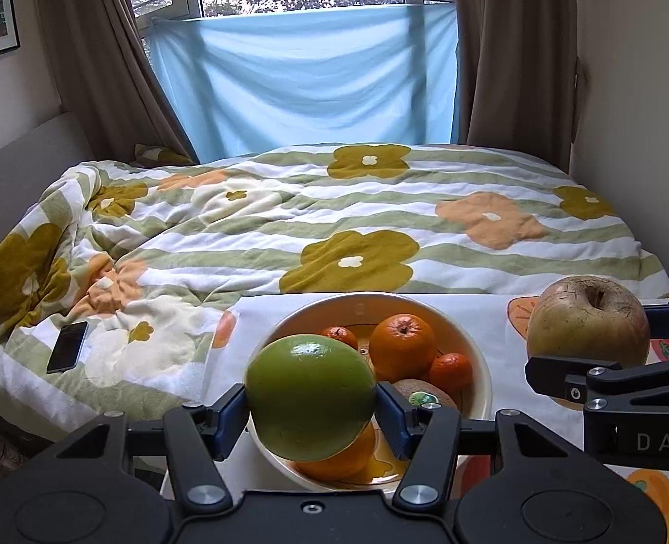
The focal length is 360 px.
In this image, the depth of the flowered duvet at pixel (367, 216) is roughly 882 mm.
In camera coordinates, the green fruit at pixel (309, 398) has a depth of 118 mm.
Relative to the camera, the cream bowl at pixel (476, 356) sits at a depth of 277 mm.
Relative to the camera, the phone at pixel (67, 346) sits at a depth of 590 mm.
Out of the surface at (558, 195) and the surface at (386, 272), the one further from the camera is the surface at (558, 195).
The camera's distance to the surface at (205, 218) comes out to 942 mm.
